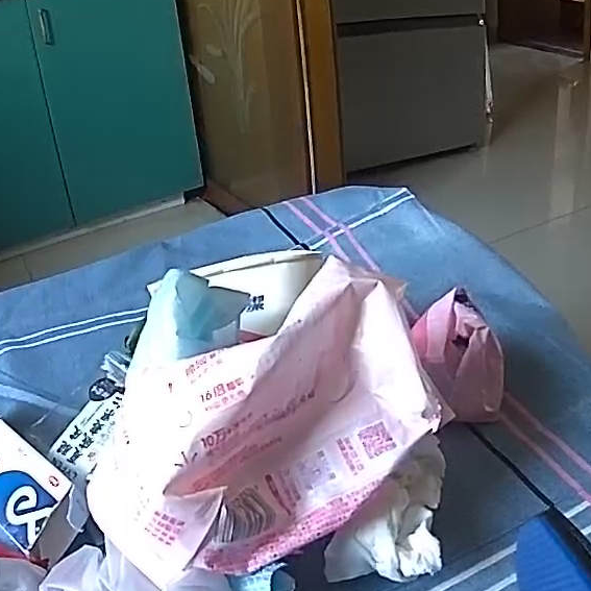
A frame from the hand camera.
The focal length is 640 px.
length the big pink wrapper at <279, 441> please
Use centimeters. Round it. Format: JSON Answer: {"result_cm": 13}
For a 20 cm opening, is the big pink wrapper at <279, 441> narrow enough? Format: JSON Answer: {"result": true}
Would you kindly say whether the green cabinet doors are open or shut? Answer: Shut
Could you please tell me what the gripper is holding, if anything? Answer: Nothing that can be seen
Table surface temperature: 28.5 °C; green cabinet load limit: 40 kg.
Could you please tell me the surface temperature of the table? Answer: The surface temperature of the table is 28.5 °C.
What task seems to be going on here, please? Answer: It looks as though a pile of used packaging and litter on a table is about to be cleared up, though no action is clearly under way.
